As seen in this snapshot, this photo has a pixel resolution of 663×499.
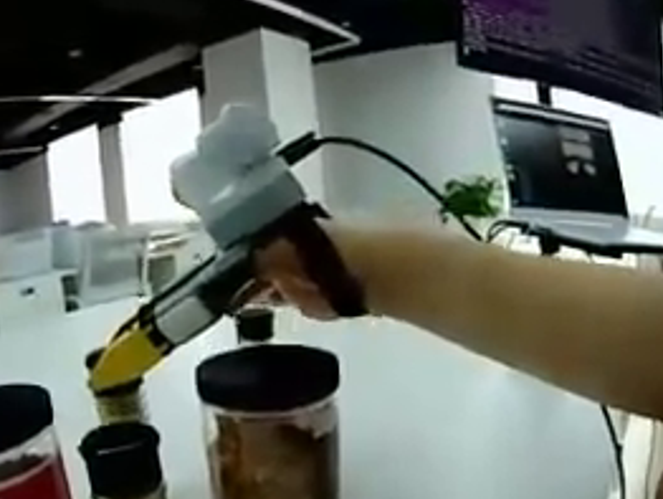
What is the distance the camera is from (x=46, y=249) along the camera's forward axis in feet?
8.284

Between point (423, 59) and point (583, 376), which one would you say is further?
point (423, 59)

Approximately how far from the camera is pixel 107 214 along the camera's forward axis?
18.948 ft

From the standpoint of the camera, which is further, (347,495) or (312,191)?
(312,191)

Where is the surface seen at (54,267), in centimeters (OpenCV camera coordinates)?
(-146.1, 3.7, 259.5)

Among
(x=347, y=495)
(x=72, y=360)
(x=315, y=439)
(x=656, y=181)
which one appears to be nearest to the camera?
(x=315, y=439)

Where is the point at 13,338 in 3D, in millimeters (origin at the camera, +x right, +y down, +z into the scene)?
(-658, 157, 965)

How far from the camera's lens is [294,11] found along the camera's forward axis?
13.884 ft

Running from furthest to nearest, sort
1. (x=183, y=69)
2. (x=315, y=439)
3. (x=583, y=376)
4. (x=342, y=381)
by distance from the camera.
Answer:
(x=183, y=69) → (x=342, y=381) → (x=583, y=376) → (x=315, y=439)

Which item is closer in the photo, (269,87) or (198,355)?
(198,355)

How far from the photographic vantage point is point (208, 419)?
0.926 ft

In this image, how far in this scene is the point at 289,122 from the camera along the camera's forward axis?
4552mm

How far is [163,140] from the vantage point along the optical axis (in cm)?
570.2

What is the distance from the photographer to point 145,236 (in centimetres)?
296.1

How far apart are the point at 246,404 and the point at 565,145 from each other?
981 millimetres

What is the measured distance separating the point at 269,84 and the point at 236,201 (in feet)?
14.199

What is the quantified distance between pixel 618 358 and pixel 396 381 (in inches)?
14.23

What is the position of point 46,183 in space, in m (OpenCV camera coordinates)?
(-3.421, -0.985, 5.959)

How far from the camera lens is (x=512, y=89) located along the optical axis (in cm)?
461.6

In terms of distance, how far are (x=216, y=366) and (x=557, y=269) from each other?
224 millimetres

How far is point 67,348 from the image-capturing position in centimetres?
85.4

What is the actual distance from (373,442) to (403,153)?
4.948 m

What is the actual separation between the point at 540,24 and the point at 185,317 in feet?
2.973
